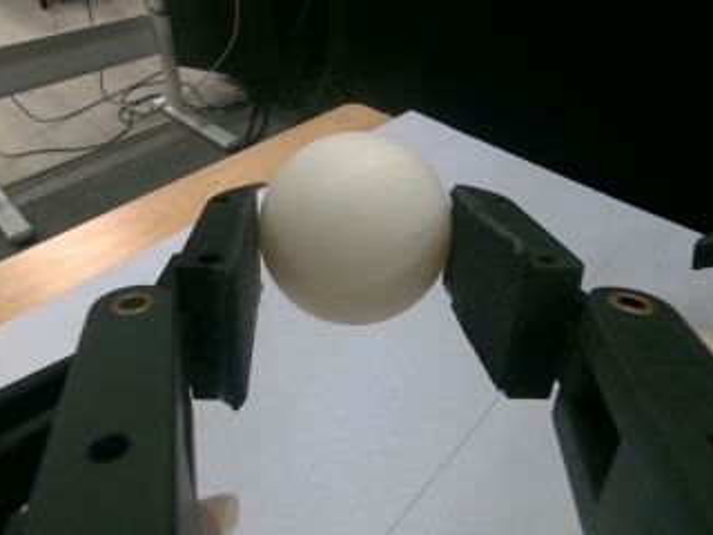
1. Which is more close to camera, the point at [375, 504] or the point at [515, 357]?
The point at [515, 357]
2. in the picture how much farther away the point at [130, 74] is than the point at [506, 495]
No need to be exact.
1982 millimeters
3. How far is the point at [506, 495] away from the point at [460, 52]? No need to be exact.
1281 millimeters
